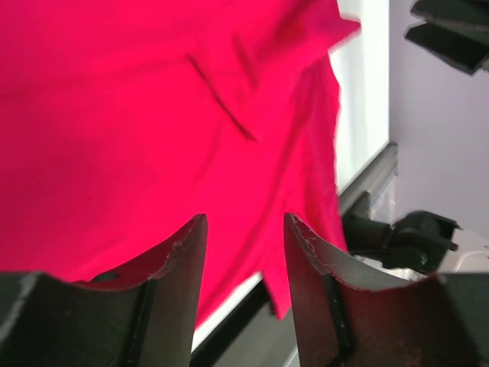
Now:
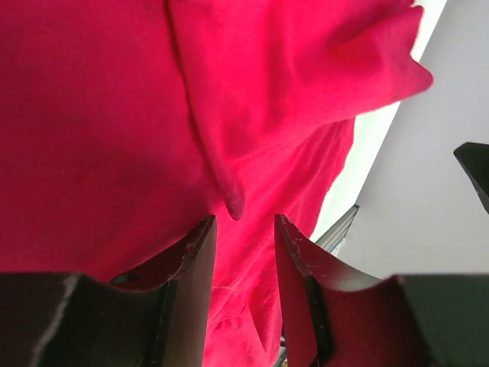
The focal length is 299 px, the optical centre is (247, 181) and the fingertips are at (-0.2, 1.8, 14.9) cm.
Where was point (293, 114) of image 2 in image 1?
[263, 81]
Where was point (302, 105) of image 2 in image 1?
[266, 74]
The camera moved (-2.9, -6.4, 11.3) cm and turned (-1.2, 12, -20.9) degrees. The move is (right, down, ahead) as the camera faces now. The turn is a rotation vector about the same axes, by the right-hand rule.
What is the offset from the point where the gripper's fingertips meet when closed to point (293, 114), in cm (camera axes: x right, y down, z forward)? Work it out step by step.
In image 1: (263, 81)
Lens distortion: small
With the camera's turn undone = (263, 81) rotated by (1.2, -12, 20.9) degrees = (238, 75)
Parallax in x = 238 − 293 = -55 px
Pixels from centre = 238 − 247 = -9 px
Depth = (focal length × move right − pixels from centre × move ahead) / parallax = (299 × (-2.9) − (-9) × 11.3) / (-55) = (-867.1 − (-101.7)) / (-55) = -765.4 / (-55) = 13.9 cm
Right of the camera = (x − centre x) × depth / focal length = (293 − 247) × 13.9 / 299 = 2.1 cm
Down from the camera = (y − centre y) × depth / focal length = (114 − 181) × 13.9 / 299 = -3.1 cm
From the fingertips = (right, down, depth) − fingertips = (2.1, -3.1, 13.9) − (-0.2, 1.8, 14.9) = (2.3, -4.9, -1.0) cm
Is that point where the fingertips would close? no
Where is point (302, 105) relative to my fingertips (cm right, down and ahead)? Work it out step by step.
In image 1: (266, 74)
Lens distortion: small
With the camera's turn undone = (266, 74) rotated by (1.2, -12, 20.9) degrees = (243, 70)
Parallax in x = 243 − 302 = -59 px
Pixels from centre = 243 − 247 = -4 px
Depth = (focal length × move right − pixels from centre × move ahead) / parallax = (299 × (-2.9) − (-4) × 11.3) / (-59) = (-867.1 − (-45.2)) / (-59) = -821.9 / (-59) = 13.9 cm
Right of the camera = (x − centre x) × depth / focal length = (302 − 247) × 13.9 / 299 = 2.6 cm
Down from the camera = (y − centre y) × depth / focal length = (105 − 181) × 13.9 / 299 = -3.5 cm
From the fingertips = (right, down, depth) − fingertips = (2.6, -3.5, 13.9) − (-0.2, 1.8, 14.9) = (2.8, -5.3, -1.0) cm
Is that point where the fingertips would close? no
